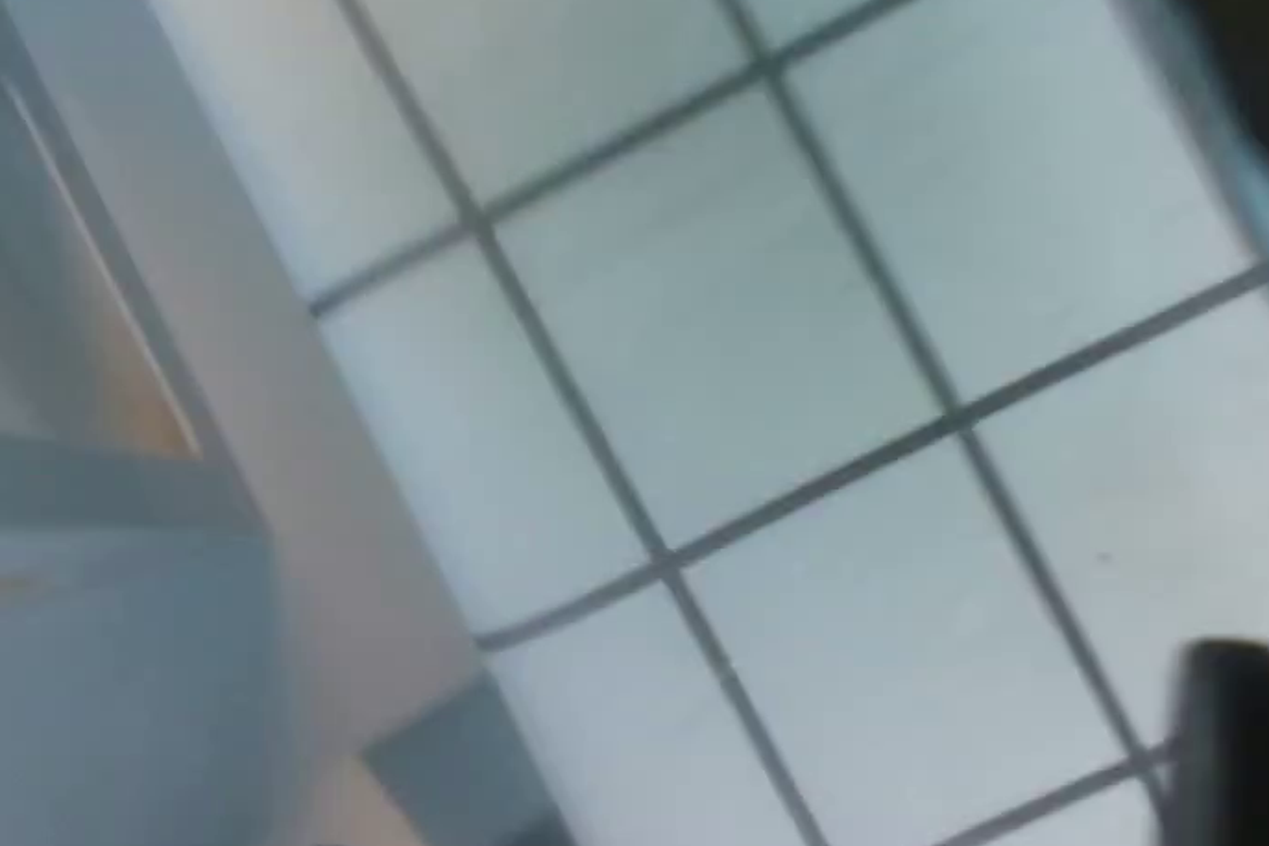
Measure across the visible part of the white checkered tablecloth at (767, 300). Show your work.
Physical size ≈ 11.1 cm
Opposite edges: (402, 486), (1206, 79)
Size in pixels = √((1206 − 402)² + (486 − 79)²) = 901 px
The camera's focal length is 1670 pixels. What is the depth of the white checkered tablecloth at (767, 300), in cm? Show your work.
Depth = focal length × physical size / size in pixels = 1670 × 11.1 / 901 = 20.6 cm
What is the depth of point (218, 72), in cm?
20.9
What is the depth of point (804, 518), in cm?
20.9
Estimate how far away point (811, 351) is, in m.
0.206
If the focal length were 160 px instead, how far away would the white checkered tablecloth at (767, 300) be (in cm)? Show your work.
Depth = focal length × physical size / size in pixels = 160 × 11.1 / 901 = 2.0 cm
